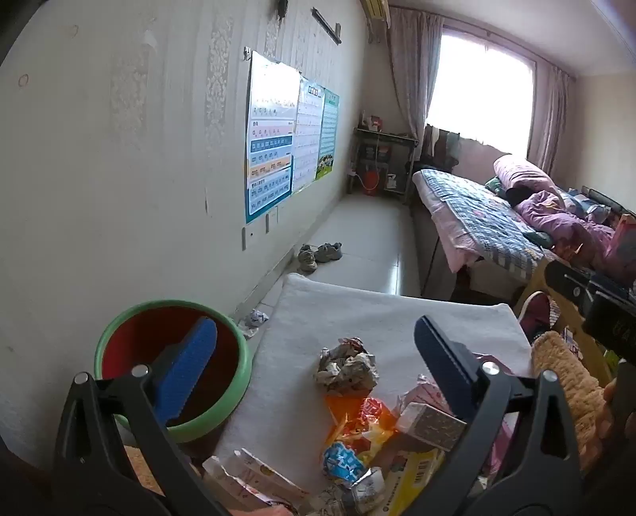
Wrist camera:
**Estimate the true distance between the point at [153, 326] and the point at [353, 158]. Give it in cm. Tell me briefly.**
From the point at [153, 326] to the point at [353, 158] it is 256.6 centimeters.

**Next, the distance between the point at [394, 410] and the point at [295, 221]. Give it in cm. Tell me briefly.**
From the point at [394, 410] to the point at [295, 221] it is 114.5 centimeters.

**From the camera, how far is the point at [153, 326], in cm? Tell me briefly.**
From the viewpoint of this photo, the point at [153, 326] is 34.8 centimeters away.

**Work out how far the point at [295, 221] is from the camera's viewpoint. Give it in cm. Tell me briefly.**
Looking through the camera, the point at [295, 221] is about 131.3 centimeters away.

